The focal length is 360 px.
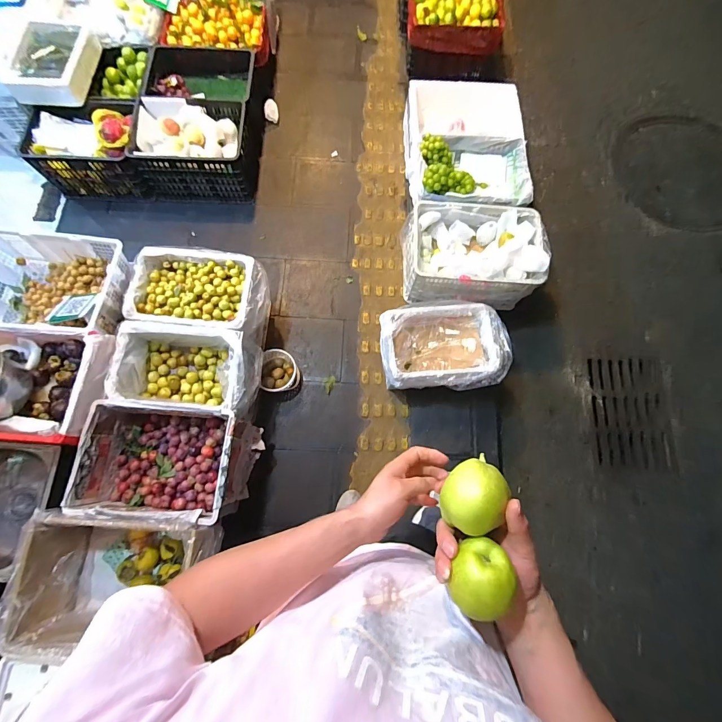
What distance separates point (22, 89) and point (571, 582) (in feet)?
10.924

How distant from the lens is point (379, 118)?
2072 millimetres

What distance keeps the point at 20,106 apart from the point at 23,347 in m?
1.494

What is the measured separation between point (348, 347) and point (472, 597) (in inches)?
54.52

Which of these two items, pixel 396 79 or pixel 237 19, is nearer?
pixel 237 19

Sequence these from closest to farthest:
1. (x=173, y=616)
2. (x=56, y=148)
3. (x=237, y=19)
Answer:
(x=173, y=616)
(x=56, y=148)
(x=237, y=19)

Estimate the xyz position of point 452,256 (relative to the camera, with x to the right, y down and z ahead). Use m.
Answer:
(0.403, -0.460, 1.568)

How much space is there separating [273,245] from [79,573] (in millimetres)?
1535

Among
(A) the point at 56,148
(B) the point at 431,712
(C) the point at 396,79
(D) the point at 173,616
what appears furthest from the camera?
(C) the point at 396,79

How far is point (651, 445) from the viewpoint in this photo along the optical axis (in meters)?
1.739

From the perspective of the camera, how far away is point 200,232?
6.180 ft

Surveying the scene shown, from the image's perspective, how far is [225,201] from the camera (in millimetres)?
1860

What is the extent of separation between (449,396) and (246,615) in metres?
1.303

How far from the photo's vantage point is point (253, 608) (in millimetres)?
381

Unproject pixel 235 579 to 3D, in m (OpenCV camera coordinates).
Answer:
(-0.137, 0.238, 0.389)

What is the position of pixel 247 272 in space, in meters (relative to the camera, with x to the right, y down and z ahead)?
(-0.426, -0.332, 1.343)

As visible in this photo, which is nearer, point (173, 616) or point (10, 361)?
point (173, 616)

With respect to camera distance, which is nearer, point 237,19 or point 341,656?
point 341,656

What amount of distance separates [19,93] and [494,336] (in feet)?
7.789

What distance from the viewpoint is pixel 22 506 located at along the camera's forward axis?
4.577 ft

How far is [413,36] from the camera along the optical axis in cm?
200.7

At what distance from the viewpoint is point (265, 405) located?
5.060 ft

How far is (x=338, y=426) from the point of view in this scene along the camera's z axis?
62.51 inches
